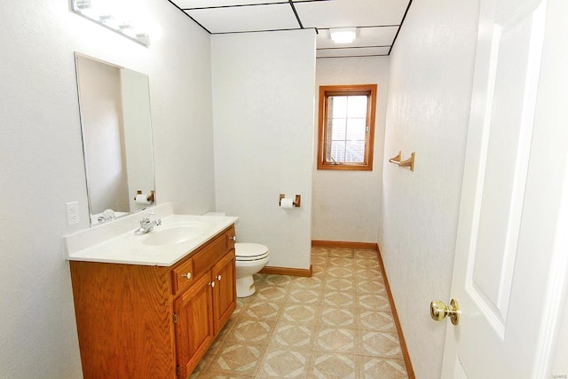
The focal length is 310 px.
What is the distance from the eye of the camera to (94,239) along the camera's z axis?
1694 millimetres

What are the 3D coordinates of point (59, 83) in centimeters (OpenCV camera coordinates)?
(-108, -51, 148)

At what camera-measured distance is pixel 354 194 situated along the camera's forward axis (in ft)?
13.6

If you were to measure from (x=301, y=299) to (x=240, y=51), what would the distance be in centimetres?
249

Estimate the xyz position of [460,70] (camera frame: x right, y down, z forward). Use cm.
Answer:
(71, -48, 124)

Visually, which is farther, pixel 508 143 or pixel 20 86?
pixel 20 86

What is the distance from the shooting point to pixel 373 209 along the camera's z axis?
4.12 metres

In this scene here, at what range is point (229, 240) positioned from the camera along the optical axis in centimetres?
232

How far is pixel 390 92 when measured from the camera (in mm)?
3570

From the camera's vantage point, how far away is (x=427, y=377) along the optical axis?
1.54 metres

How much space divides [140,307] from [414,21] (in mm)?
2494

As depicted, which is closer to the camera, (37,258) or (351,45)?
(37,258)

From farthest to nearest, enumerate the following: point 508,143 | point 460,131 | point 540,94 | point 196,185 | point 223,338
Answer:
point 196,185 → point 223,338 → point 460,131 → point 508,143 → point 540,94

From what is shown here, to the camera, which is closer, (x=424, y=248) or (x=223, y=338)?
(x=424, y=248)

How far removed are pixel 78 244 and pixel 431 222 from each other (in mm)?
1811

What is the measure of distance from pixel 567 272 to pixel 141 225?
205 centimetres

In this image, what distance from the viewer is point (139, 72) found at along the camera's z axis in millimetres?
2057

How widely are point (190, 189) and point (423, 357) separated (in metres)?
2.16

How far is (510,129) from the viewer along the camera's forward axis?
586 millimetres

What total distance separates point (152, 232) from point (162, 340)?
0.71 metres

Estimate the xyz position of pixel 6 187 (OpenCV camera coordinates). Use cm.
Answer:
(-113, -1, 126)

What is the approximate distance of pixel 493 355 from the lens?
62 cm

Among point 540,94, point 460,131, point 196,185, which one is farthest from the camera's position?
point 196,185
